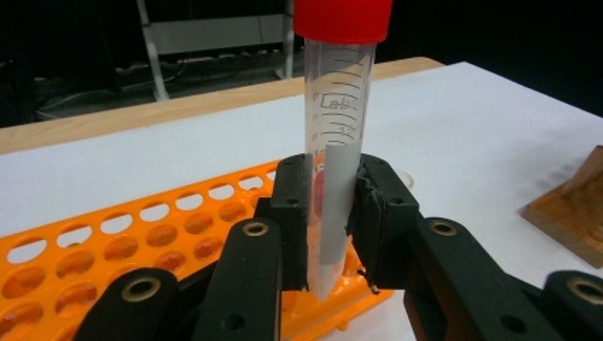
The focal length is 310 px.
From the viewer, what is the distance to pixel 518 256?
25.5 centimetres

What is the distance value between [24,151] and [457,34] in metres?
1.300

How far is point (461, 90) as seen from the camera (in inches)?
20.23

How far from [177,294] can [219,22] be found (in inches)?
70.70

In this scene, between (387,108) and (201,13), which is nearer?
(387,108)

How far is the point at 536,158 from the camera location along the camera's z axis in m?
0.370

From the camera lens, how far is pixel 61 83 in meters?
1.746

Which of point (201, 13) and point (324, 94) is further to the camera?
point (201, 13)

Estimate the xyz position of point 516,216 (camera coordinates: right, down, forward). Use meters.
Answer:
(0.204, 0.043, 0.291)

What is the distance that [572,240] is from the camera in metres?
0.260

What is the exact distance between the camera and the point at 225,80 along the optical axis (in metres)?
1.925

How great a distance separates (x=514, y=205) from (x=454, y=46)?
107.5 cm

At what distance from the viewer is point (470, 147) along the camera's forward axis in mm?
380

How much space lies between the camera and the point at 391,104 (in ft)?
1.484

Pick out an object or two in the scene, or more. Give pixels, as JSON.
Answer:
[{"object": "clear glossy plastic tube", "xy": [340, 134]}]

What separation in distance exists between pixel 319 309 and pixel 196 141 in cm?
24.8

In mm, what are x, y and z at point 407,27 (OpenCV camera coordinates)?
(466, -633, 1353)

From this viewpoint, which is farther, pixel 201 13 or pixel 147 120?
pixel 201 13
